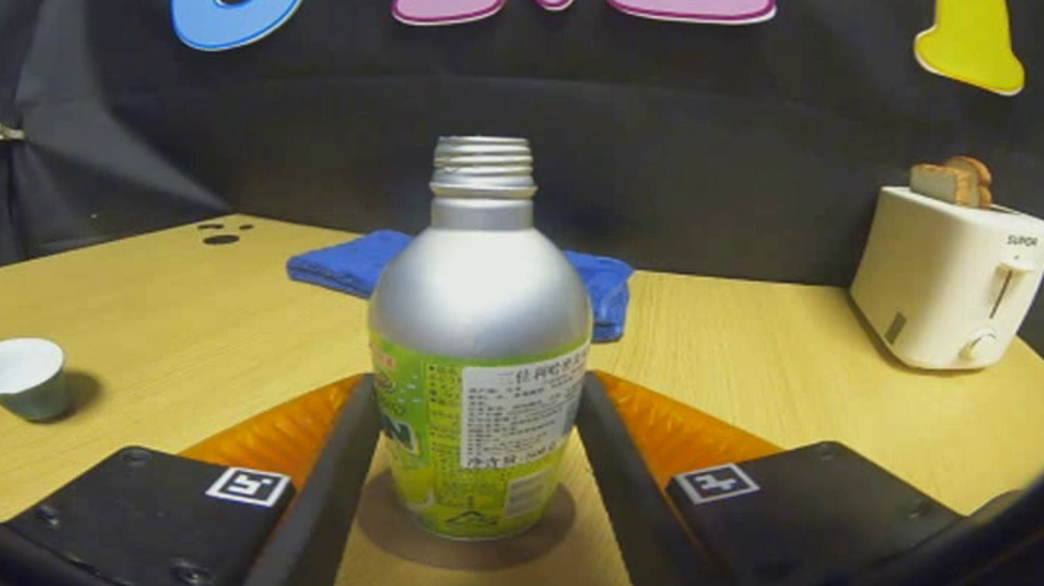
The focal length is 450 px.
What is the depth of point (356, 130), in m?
0.497
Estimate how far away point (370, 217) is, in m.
0.554
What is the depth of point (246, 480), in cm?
6.8
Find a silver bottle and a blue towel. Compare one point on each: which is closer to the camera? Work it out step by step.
Silver bottle: pixel (477, 303), depth ≈ 10.4 cm
Blue towel: pixel (339, 266), depth ≈ 36.6 cm
Compare the depths: 10.4 < 36.6
Closer to the camera: silver bottle
